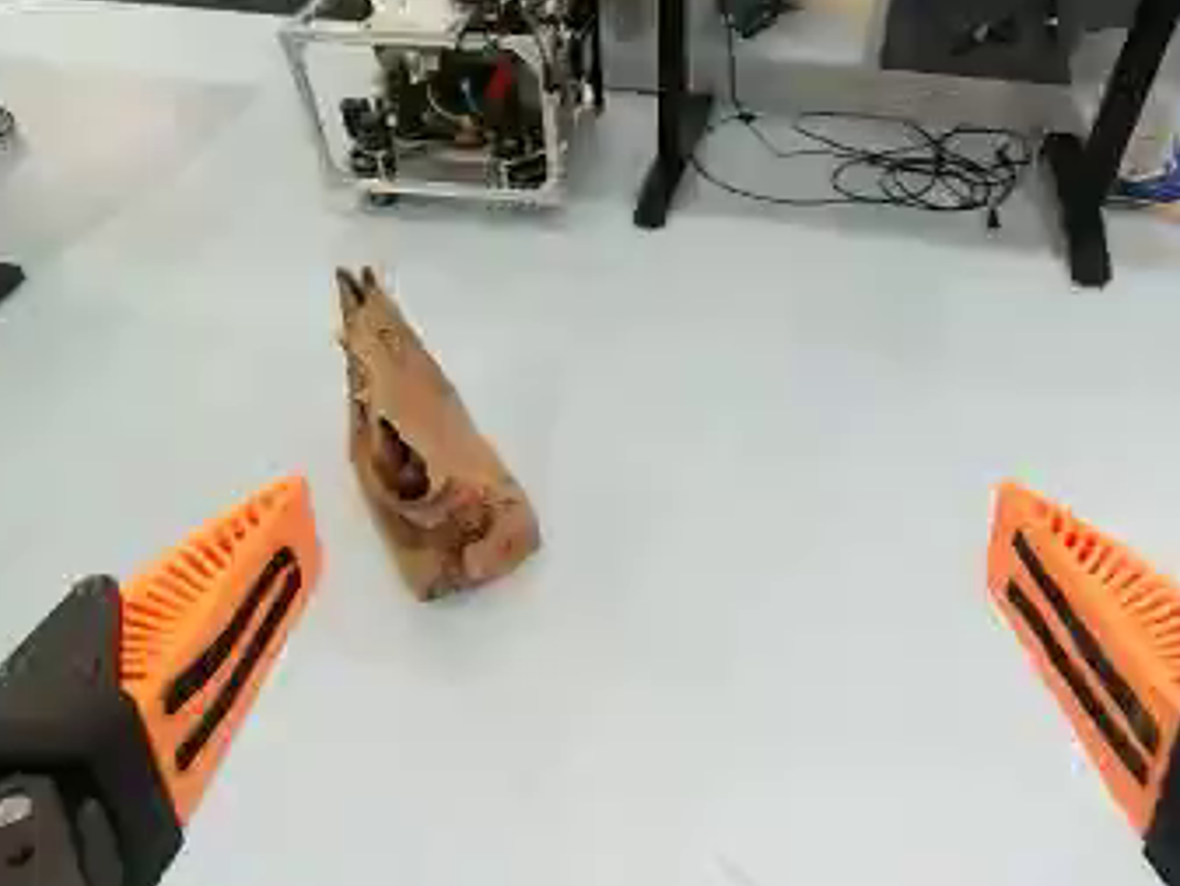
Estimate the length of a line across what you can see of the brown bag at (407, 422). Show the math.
True size: about 43.5 cm
Endpoints: (335, 278), (487, 582)
Apparent size = sqrt((487 - 335)^2 + (582 - 278)^2) = 340 px
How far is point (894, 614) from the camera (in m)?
1.088
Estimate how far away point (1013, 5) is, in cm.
186.1
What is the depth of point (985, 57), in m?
1.961
